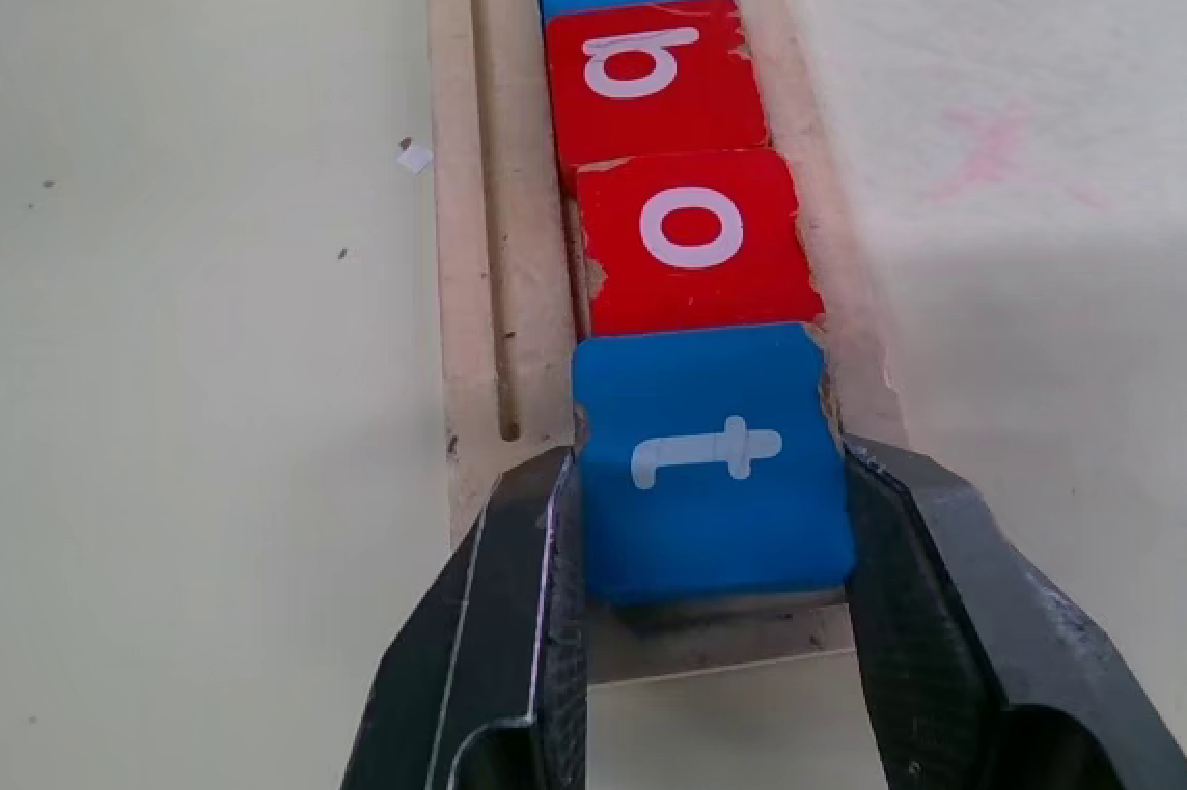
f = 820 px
the blue block @ (x=729, y=511), width
Answer in inches. Answer: 1.2 in.
